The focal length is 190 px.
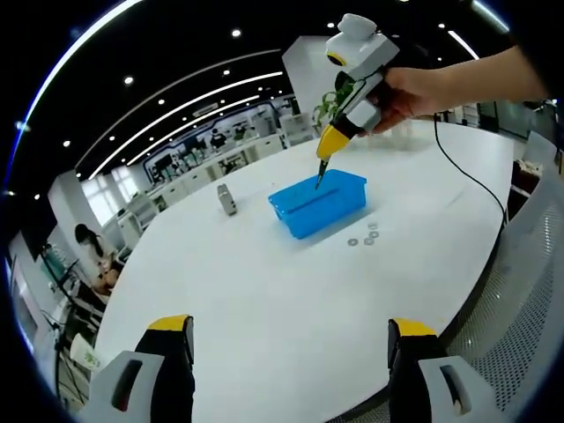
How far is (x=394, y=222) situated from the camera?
279 mm

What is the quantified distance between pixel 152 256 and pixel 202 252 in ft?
0.86

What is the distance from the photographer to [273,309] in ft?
0.72

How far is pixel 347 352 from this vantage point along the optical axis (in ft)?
0.49

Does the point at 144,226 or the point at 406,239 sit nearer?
the point at 406,239

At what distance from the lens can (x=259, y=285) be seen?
0.26 m

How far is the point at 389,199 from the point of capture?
13.19 inches

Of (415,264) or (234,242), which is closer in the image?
(415,264)

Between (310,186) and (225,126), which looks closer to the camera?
(310,186)

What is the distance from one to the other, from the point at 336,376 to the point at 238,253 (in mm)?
272

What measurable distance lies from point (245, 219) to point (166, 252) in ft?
0.91

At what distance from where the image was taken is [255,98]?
4.26 metres

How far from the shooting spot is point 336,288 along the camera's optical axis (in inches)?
8.58

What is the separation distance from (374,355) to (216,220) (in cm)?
50.0

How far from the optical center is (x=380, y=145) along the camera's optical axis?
0.66 meters

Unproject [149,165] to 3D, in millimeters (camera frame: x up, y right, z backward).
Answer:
(1960, -4359, -4159)

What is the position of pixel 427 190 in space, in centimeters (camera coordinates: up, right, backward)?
(8.3, 28.9, -31.6)
